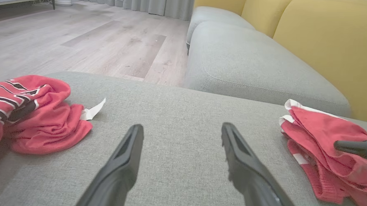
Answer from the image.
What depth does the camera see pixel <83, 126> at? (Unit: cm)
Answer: 26.6
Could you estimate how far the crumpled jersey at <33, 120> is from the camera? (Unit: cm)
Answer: 22.7
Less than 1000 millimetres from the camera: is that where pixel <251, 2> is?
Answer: no
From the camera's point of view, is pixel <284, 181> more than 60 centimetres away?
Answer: no
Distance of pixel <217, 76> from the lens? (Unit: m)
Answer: 0.671
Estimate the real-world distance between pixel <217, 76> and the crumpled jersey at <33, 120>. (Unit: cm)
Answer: 53.8
